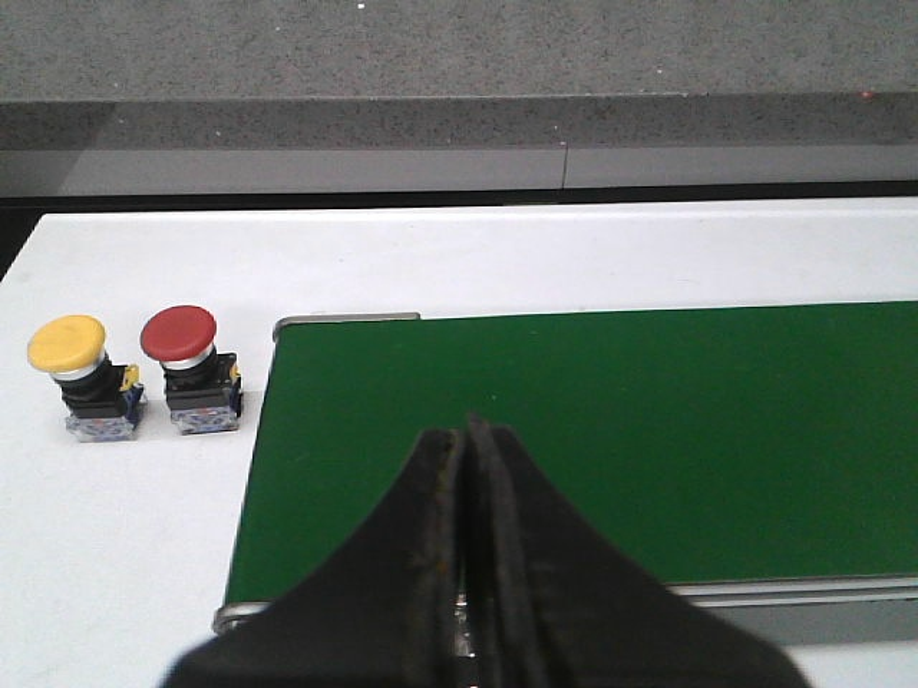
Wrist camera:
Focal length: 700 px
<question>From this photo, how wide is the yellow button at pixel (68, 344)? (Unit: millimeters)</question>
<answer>37 mm.</answer>
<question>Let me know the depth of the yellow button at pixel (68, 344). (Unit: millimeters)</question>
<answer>367 mm.</answer>
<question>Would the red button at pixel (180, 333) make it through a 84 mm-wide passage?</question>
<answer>Yes.</answer>
